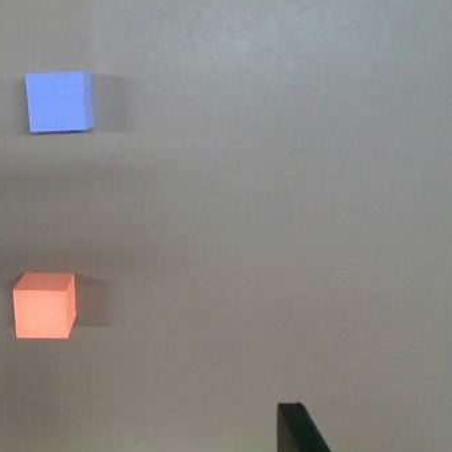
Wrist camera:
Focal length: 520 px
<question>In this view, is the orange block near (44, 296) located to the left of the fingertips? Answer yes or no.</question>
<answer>yes</answer>
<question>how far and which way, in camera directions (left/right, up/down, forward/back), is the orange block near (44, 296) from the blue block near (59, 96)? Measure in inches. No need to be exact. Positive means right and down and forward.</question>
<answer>-1, +8, +2</answer>
